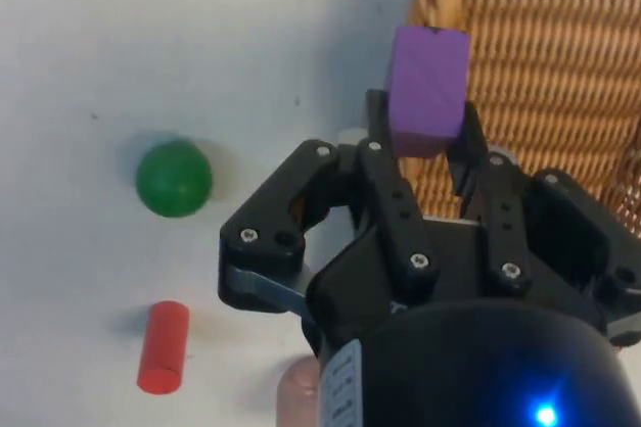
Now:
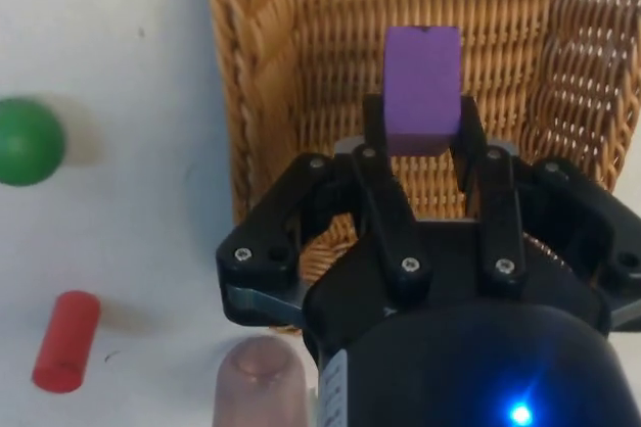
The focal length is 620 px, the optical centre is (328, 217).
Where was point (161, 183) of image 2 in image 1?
hidden
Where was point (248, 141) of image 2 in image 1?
hidden
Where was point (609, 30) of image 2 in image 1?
out of view
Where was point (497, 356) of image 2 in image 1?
on the gripper
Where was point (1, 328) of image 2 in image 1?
[91, 325]
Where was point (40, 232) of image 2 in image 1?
[155, 248]
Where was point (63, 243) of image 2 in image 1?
[172, 260]
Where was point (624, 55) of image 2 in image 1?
out of view
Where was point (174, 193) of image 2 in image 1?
hidden
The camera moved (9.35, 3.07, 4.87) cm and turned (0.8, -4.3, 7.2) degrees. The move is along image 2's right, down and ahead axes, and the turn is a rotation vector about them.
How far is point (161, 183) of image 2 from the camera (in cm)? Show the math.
Same point in image 1: hidden, so can't triangulate
Depth ~ 36.8 cm
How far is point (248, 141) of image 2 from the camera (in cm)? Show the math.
Same point in image 1: hidden, so can't triangulate
Depth ~ 28.5 cm
